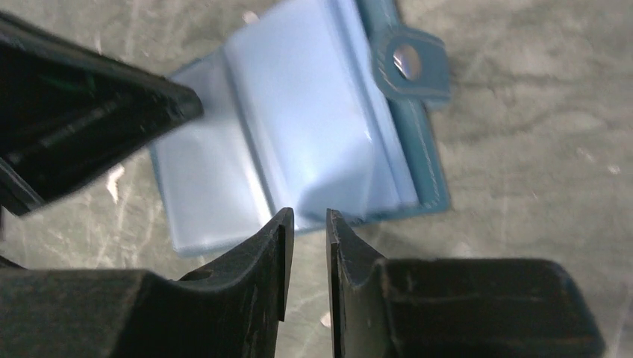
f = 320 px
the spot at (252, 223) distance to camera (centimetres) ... 17.8
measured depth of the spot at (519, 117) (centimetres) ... 11.8
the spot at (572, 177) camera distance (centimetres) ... 11.6
